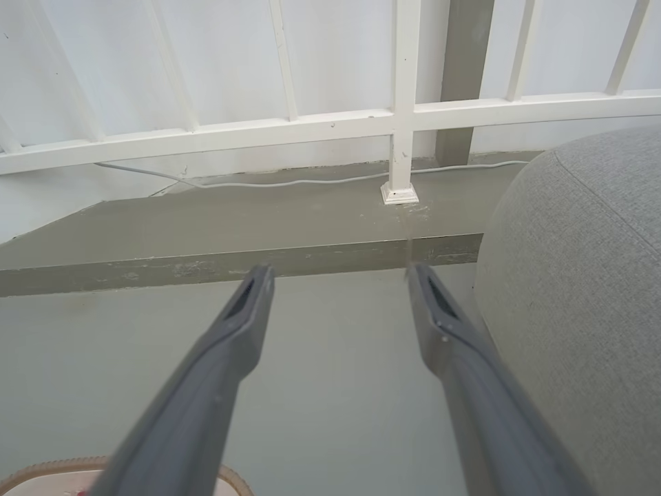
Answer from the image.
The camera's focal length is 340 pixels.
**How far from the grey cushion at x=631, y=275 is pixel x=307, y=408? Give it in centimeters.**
Approximately 40.1 centimeters.

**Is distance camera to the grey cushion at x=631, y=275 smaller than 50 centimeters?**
yes

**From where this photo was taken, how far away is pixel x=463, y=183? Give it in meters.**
0.771 meters, roughly.

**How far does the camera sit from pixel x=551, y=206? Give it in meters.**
0.308 meters, roughly.

